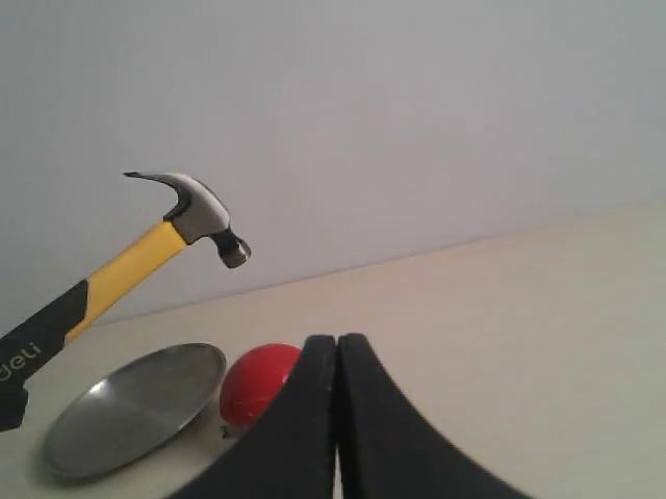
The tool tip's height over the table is 0.23 m.
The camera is 0.29 m above the table.
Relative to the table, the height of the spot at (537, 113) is 0.15 m.
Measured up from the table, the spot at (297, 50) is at 0.31 m.
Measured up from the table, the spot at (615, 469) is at 0.00 m.
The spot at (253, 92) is 0.28 m above the table.
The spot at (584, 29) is 0.23 m above the table.
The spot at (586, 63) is 0.19 m above the table.
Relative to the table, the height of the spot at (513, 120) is 0.15 m.
